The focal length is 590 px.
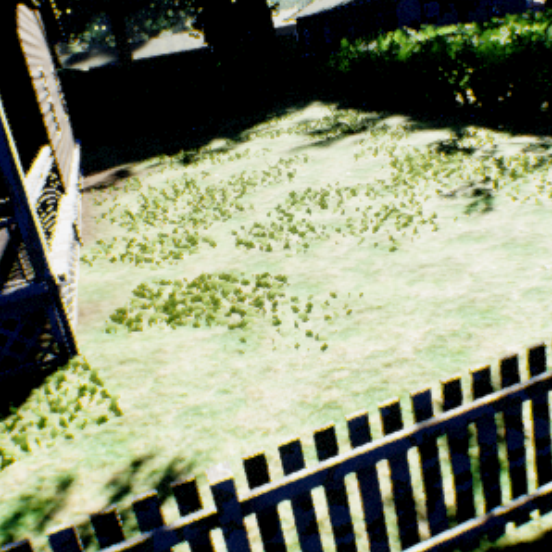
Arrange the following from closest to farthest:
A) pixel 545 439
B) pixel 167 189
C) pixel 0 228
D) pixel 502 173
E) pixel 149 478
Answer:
1. pixel 545 439
2. pixel 149 478
3. pixel 0 228
4. pixel 502 173
5. pixel 167 189

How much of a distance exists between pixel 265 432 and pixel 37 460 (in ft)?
6.99

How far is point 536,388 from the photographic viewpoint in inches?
139

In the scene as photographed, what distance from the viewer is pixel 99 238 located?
12.3 metres

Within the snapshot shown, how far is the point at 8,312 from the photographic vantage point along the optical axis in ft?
23.3

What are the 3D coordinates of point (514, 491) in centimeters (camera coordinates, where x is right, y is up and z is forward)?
(149, -132, 379)

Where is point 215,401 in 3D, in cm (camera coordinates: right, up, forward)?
(-58, -119, 603)

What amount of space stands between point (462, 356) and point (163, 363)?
327cm

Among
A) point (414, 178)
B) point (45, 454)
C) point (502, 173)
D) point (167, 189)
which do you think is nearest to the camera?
point (45, 454)

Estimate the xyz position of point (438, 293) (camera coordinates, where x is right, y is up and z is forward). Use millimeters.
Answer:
(1976, -182, 7162)

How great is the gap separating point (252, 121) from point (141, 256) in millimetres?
15396

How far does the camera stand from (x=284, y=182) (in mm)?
13761

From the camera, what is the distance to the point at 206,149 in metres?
20.2

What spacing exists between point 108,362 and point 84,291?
2684mm

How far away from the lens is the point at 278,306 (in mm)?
7700

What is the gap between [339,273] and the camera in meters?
8.29

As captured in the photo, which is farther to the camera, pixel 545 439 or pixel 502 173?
pixel 502 173

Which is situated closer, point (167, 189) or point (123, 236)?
point (123, 236)

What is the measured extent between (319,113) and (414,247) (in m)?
15.9

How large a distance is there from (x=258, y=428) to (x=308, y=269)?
3.53 metres

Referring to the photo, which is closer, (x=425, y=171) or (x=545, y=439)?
(x=545, y=439)

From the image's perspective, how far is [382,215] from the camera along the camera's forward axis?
10.2m

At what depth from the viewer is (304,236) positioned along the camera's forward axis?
9814 millimetres
